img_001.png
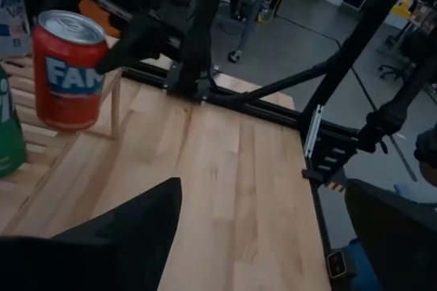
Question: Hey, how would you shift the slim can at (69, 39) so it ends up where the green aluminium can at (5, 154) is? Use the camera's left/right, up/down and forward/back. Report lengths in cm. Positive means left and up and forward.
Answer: 5.8, -10.7, -0.1

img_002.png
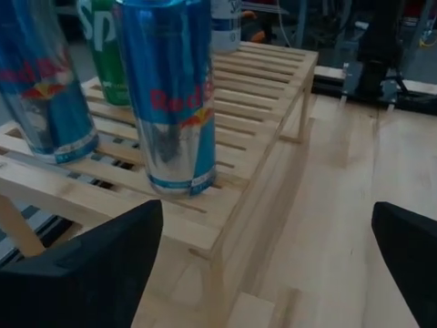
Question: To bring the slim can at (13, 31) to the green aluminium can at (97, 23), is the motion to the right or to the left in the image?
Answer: right

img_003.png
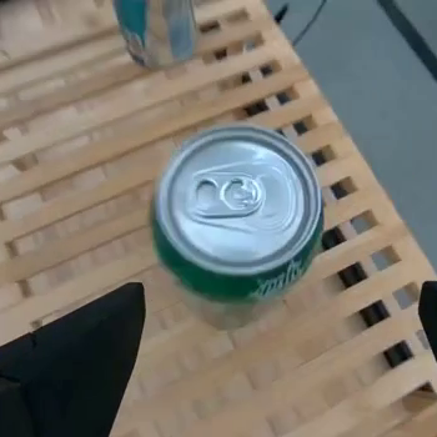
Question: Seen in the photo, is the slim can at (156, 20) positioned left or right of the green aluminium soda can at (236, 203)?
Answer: left

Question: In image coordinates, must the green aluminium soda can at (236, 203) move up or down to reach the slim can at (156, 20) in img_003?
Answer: up

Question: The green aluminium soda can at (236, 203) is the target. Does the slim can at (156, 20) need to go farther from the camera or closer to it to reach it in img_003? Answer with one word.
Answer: closer

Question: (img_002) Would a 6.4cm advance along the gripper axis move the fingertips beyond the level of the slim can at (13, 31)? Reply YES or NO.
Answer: NO.

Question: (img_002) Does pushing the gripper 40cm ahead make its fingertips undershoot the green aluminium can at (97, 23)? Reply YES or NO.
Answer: NO.

